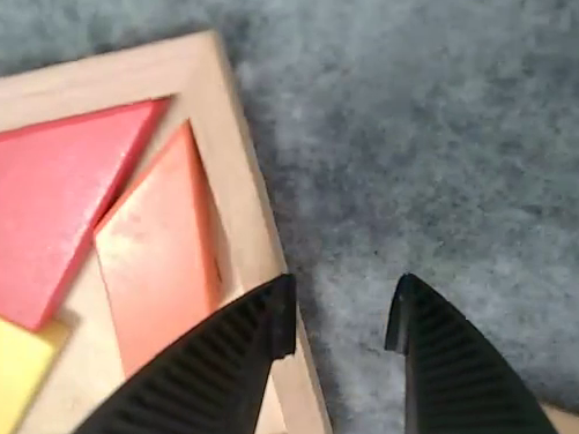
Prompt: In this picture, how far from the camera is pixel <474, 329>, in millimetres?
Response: 102 mm

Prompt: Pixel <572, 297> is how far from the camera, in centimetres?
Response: 12.8 cm

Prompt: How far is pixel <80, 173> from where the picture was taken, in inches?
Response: 4.7 in

